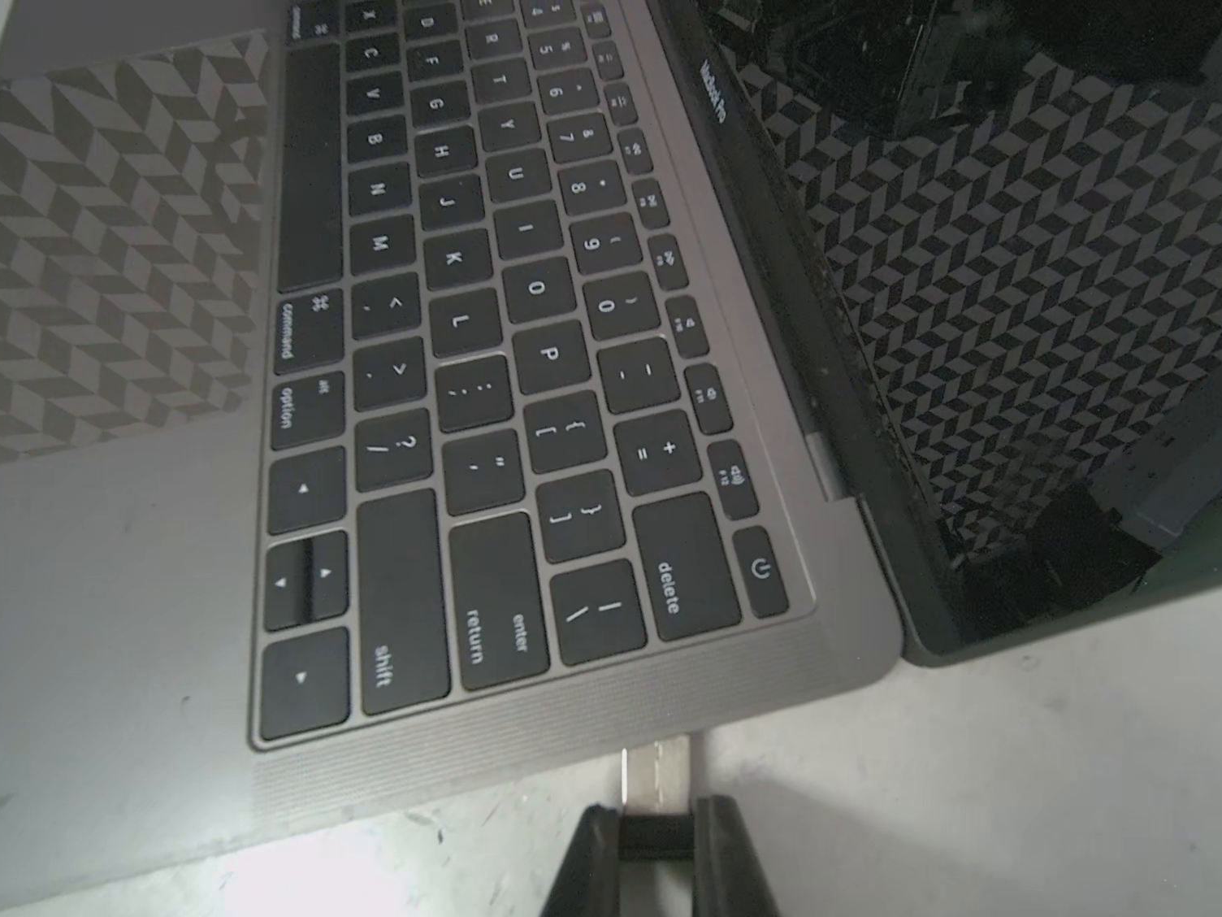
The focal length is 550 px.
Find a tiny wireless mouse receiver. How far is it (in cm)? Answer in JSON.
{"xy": [655, 794], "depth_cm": 9.6}
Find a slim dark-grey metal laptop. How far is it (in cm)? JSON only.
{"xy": [49, 592], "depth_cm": 10.8}
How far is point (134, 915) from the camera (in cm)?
9.6
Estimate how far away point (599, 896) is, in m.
0.068
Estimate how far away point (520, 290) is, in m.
0.123
